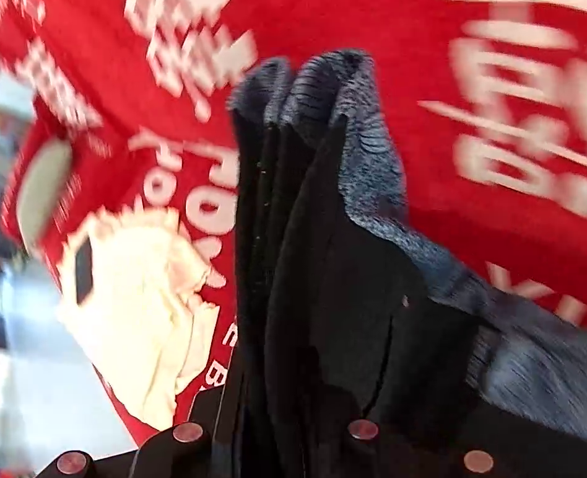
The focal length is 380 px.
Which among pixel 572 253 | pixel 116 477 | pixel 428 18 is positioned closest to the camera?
pixel 116 477

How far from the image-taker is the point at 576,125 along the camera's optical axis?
6.23 inches

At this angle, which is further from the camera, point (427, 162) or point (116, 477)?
point (427, 162)

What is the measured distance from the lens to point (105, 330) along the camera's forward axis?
25.02 inches

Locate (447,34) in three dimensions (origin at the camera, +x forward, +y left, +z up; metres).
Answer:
(0.181, -0.087, 0.116)

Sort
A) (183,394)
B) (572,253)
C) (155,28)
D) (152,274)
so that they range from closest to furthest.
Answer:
(572,253), (155,28), (183,394), (152,274)

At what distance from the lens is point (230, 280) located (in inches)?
18.89

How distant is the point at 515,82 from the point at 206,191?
1.604 feet

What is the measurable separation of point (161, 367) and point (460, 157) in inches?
17.89

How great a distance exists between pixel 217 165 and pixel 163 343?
28.5 centimetres

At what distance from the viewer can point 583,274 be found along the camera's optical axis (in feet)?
0.795

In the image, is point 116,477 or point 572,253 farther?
point 572,253

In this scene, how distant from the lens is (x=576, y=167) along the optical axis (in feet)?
0.573

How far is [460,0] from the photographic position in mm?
159

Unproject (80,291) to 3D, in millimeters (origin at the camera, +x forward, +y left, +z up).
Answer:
(764, 480, -114)

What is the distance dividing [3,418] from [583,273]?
12.936 feet

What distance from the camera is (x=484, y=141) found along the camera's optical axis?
0.215m

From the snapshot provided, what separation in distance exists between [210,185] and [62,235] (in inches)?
26.81

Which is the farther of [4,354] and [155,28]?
[4,354]

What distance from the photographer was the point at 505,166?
0.216 metres

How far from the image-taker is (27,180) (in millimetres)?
1109

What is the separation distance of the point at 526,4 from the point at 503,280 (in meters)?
0.238

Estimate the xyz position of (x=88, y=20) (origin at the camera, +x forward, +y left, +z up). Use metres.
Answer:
(0.399, 0.268, 0.300)
